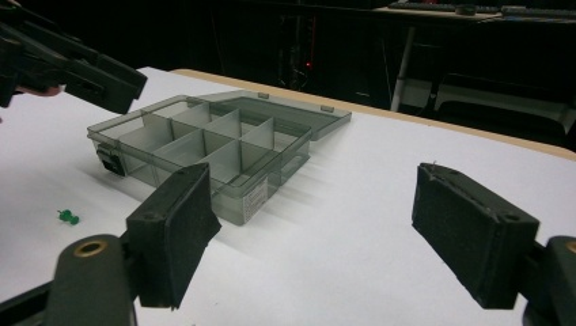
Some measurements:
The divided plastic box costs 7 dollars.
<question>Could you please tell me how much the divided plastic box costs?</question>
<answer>7 dollars</answer>
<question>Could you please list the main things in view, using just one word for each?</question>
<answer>Container, gripper, table, pin</answer>
<question>i need the depth for the box at (204, 146)
Answer in meters. Use a full sentence.</question>
<answer>The box at (204, 146) is at a depth of 0.312 metres.</answer>
<question>camera to the spot at (343, 204) distance pls
Answer in meters. Use a full sentence.</question>
<answer>From where the picture was taken, the spot at (343, 204) is about 0.271 metres away.</answer>
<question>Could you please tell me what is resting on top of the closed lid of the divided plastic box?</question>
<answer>The lid of the box is actually open, and nothing is resting on it.</answer>
<question>Which of these is closer to the viewer: the spot at (379, 268) or the spot at (291, 68)? Use a full sentence.</question>
<answer>Between the spot at (379, 268) and the spot at (291, 68), the lens is nearest to the spot at (379, 268).</answer>
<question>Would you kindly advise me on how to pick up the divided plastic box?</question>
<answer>Grip it gently by its outer walls so the thin plastic doesn't crack.</answer>
<question>Please give distance of the box at (204, 146) from the spot at (299, 234). Answer in meters. Use a full sentence.</question>
<answer>The straight-line distance between the box at (204, 146) and the spot at (299, 234) is 0.144 metres.</answer>
